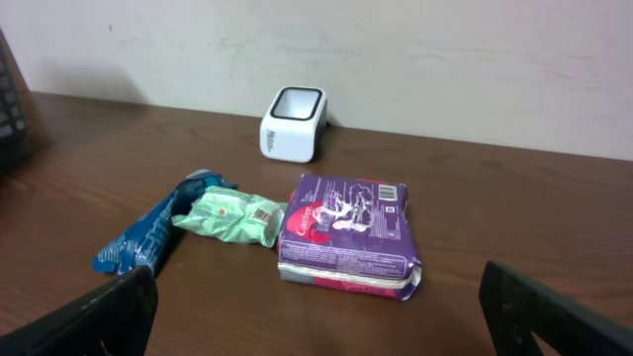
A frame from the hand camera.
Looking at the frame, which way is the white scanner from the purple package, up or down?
up

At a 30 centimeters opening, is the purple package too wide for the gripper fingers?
no

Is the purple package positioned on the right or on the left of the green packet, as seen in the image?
right

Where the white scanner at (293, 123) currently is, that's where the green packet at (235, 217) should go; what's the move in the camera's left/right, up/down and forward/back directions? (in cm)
5.2 centimeters to the right / 12.2 centimeters up / 13.9 centimeters forward

